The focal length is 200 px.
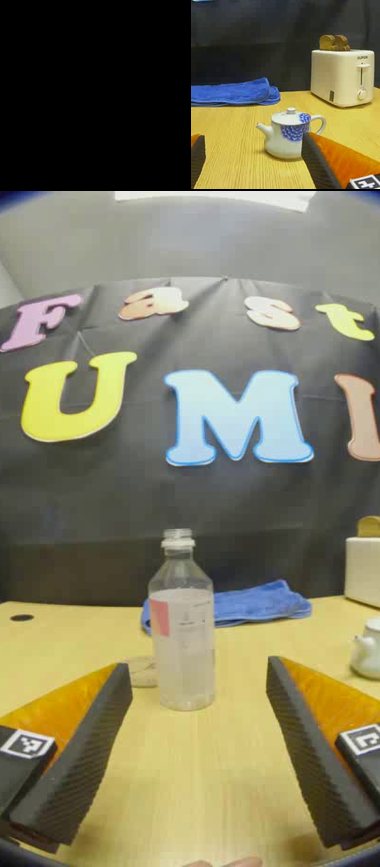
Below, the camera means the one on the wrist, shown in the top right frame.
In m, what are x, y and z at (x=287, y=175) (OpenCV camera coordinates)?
(0.007, 0.129, 0.257)

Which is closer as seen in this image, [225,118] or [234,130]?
[234,130]

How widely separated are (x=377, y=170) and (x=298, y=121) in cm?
18.6

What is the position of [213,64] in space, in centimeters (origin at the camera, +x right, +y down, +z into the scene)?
(-24.8, -11.0, 64.2)

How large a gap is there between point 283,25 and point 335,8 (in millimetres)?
222

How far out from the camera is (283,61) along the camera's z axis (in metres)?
0.68

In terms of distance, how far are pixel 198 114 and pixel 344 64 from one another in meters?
0.39

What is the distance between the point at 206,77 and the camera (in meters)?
0.65

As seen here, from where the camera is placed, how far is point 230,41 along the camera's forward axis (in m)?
0.62

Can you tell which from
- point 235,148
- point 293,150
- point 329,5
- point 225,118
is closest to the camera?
point 293,150

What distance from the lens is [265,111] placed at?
51.6cm

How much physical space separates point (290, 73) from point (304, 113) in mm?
415

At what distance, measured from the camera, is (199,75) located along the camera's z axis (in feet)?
2.12

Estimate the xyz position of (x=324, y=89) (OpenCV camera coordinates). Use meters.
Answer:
(0.115, -0.014, 0.574)

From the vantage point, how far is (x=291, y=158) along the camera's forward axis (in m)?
0.30

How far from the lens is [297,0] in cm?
62.3

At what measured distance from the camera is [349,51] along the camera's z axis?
49.5cm

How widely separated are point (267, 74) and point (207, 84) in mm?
216

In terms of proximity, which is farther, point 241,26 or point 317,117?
point 241,26

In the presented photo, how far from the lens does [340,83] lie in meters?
0.50

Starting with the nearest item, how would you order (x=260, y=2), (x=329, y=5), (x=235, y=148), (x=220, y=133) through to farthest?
(x=235, y=148) < (x=220, y=133) < (x=260, y=2) < (x=329, y=5)

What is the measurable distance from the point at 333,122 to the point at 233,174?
0.844 feet
